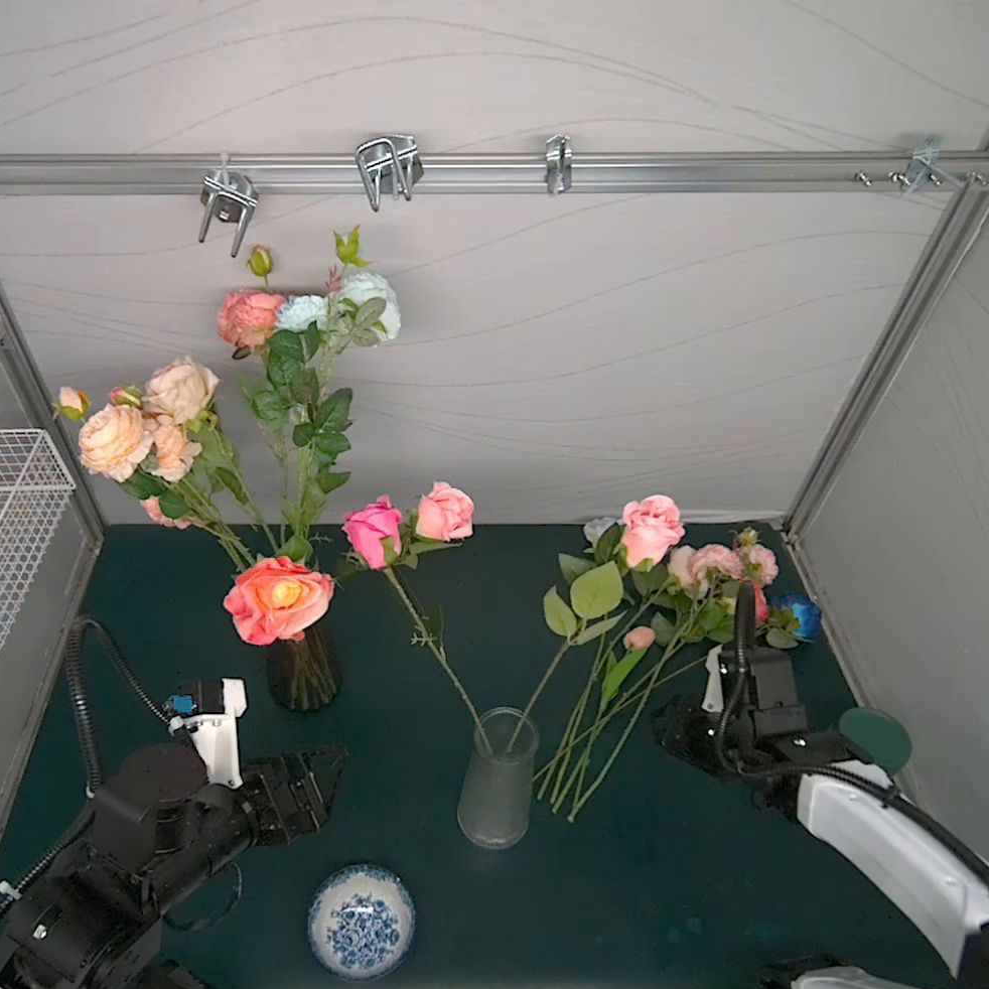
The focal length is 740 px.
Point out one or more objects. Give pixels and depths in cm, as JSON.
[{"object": "peach pink peony spray", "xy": [153, 434], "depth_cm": 72.1}, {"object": "clear ribbed glass vase", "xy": [497, 788], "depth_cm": 85.6}, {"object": "blue white porcelain bowl", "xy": [362, 921], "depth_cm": 82.8}]
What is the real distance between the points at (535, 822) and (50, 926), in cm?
58.4
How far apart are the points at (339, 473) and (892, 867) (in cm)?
65.5
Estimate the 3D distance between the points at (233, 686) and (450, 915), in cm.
39.6
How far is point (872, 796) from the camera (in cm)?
56.6
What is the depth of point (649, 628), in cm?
109.0
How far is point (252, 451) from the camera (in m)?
0.868
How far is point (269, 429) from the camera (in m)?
0.848
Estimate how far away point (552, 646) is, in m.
0.726
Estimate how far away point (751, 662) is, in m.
0.681
